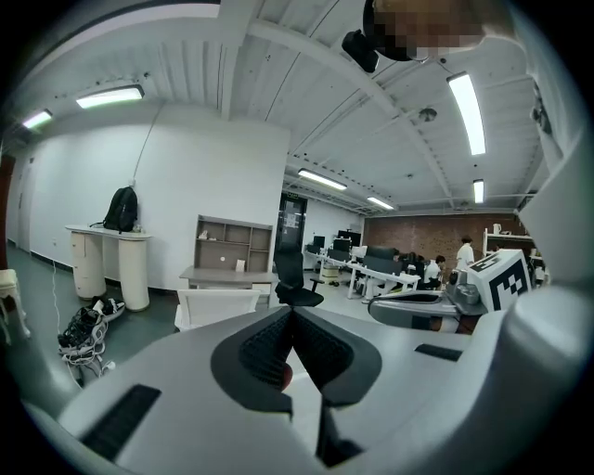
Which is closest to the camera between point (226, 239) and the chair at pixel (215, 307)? the chair at pixel (215, 307)
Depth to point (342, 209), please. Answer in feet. 18.1 feet
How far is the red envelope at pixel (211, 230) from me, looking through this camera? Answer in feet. no red envelope in view
